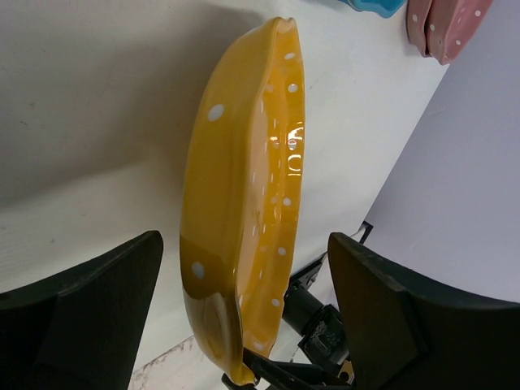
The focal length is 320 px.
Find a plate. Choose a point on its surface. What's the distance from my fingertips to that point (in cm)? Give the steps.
Where the fingertips would meet: pixel (244, 236), depth ≈ 14.9 cm
Plate: pixel (242, 182), depth ≈ 10.1 cm
Forward = object depth - fingertip depth = 10.1 - 14.9 = -4.8 cm
Right of the fingertips ≈ 0.1 cm
Down from the fingertips ≈ -2.3 cm
Distance = √(forward² + right² + down²) = √((-4.8)² + 0.1² + (-2.3)²) = 5.3 cm
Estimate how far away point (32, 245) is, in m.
0.158
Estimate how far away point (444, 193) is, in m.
0.613
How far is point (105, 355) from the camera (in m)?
0.093
